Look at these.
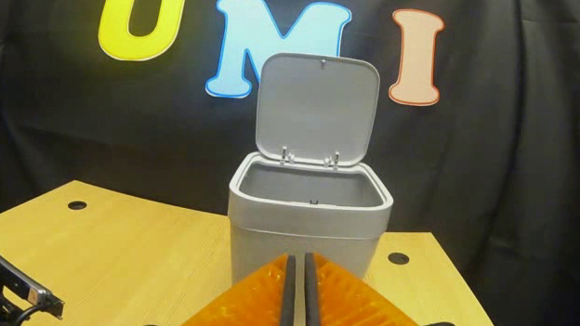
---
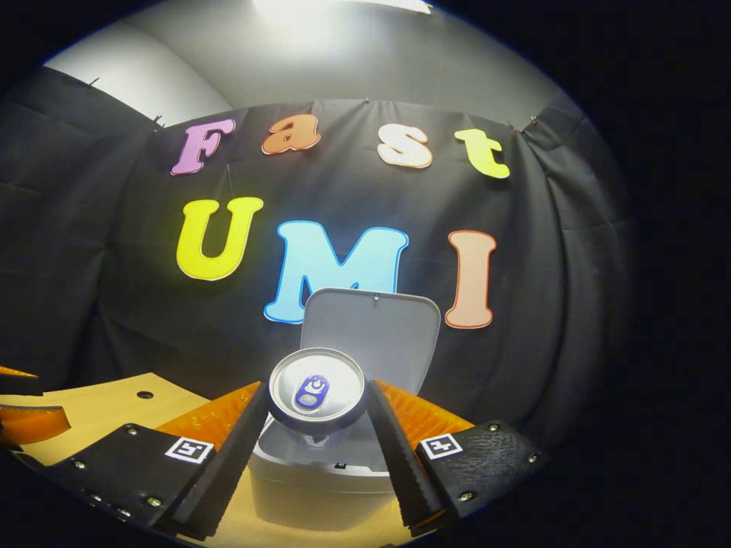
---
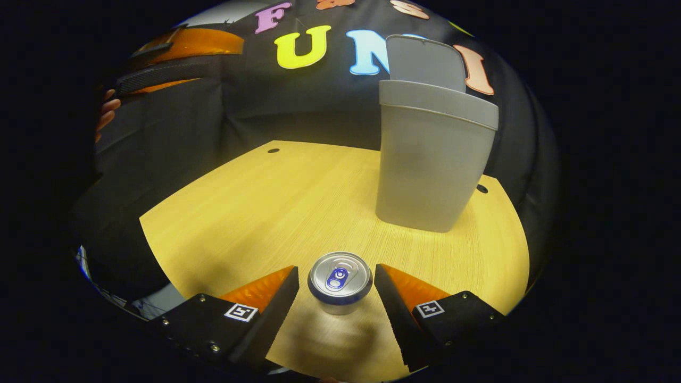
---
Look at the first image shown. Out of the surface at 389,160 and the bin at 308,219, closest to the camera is the bin at 308,219.
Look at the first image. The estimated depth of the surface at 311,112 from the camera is 0.470m.
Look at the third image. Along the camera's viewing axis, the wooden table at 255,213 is 0.357m out.
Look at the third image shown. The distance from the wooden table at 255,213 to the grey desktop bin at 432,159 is 0.369m.
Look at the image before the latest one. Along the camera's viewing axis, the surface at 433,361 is 0.606m out.
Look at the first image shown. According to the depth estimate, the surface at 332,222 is 0.327m from the camera.
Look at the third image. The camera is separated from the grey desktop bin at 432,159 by 0.210m.
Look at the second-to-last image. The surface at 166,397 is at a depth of 0.458m.
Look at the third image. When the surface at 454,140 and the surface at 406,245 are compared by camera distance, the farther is the surface at 406,245.
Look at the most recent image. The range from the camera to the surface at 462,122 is 0.152m.
